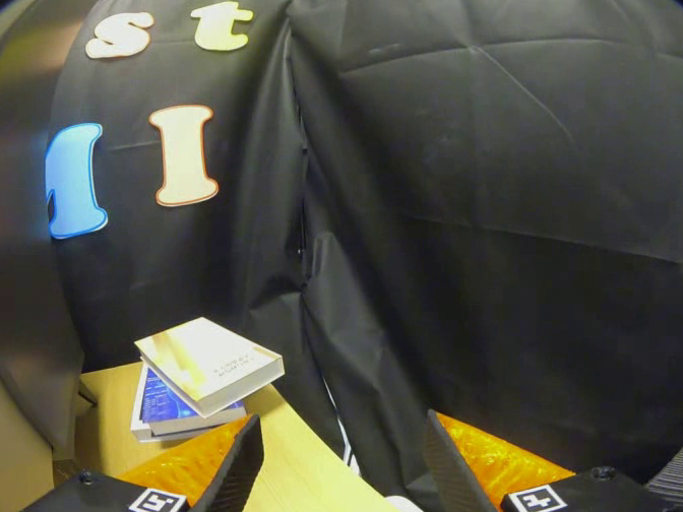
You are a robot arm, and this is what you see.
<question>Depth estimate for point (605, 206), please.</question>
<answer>Looks like 34.2 cm.</answer>
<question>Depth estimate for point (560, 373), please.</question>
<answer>Looks like 41.9 cm.</answer>
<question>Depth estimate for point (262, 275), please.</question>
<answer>Looks like 85.6 cm.</answer>
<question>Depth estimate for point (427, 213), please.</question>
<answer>Looks like 58.2 cm.</answer>
